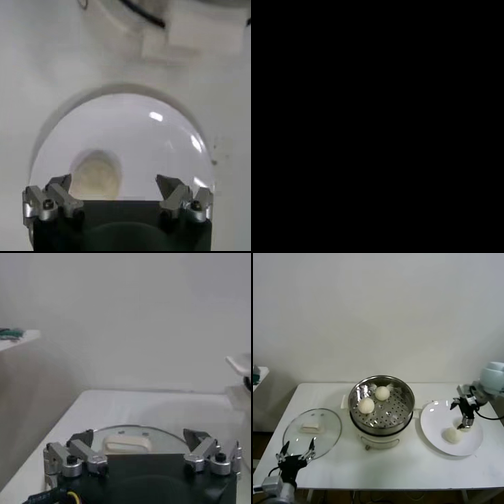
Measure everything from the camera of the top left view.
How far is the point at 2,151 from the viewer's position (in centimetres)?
34.6

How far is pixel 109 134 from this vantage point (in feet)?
1.248

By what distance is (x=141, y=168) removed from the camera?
0.397 metres

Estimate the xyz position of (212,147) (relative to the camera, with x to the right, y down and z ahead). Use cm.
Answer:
(16.4, 4.2, 44.1)

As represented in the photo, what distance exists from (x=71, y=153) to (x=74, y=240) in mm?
247

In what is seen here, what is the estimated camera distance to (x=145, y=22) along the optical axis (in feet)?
0.869

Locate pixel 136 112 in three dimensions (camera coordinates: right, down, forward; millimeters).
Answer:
(18, -21, 383)

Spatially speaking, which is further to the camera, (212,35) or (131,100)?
(131,100)

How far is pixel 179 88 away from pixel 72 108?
0.203 metres

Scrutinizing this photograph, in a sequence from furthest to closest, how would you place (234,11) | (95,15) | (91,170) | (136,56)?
(136,56) → (91,170) → (95,15) → (234,11)

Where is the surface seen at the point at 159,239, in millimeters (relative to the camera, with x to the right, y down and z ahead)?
(19, 65, 128)

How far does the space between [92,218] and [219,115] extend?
0.374 m

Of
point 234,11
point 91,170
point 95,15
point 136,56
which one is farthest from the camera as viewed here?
point 136,56

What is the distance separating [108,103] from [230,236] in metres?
0.343

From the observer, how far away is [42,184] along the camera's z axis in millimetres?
343

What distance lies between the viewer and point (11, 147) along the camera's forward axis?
0.350m

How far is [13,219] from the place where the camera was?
0.344 meters

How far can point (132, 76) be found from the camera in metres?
0.408

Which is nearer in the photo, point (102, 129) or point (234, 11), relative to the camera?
point (234, 11)

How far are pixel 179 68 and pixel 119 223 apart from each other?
356mm

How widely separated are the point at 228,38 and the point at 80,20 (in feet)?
0.860

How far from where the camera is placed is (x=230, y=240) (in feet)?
1.444

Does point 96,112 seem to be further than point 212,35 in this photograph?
Yes
